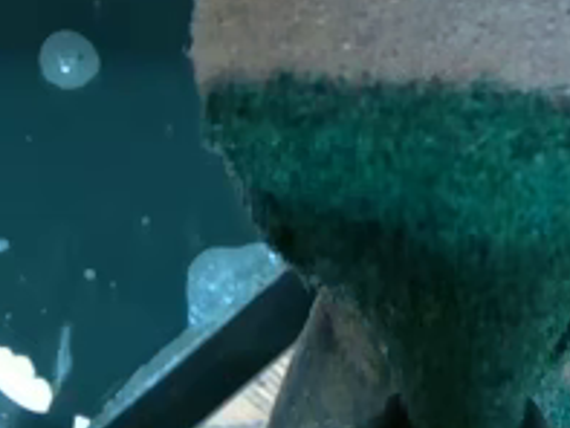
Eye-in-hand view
Of the surface at 487,41 and the surface at 232,391, which sits deeper in the scene?
[A] the surface at 487,41
[B] the surface at 232,391
B
Tell me by how much the surface at 154,114 is farther from the camera than the surface at 319,241.
[A] 22.0 cm
[B] 5.2 cm
[C] 10.7 cm
[D] 2.5 cm
A
I want to know how far the surface at 30,255 is from the camera.
[A] 15.7 cm
[B] 126.6 cm
[C] 63.1 cm
[D] 31.4 cm
D
